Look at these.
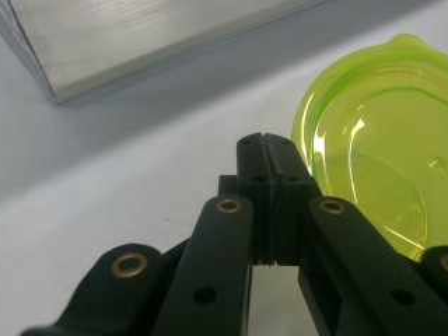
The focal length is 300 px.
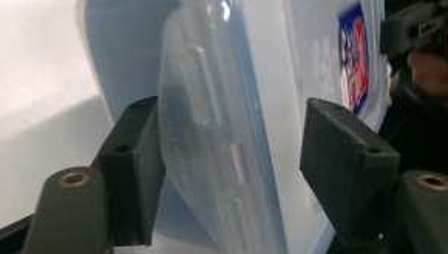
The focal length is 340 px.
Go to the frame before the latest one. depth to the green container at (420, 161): 16 centimetres.
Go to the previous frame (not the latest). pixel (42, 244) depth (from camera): 14 centimetres.
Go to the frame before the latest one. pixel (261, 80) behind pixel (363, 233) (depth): 13 centimetres.
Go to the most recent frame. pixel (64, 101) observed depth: 16 centimetres.
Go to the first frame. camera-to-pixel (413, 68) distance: 18 centimetres.
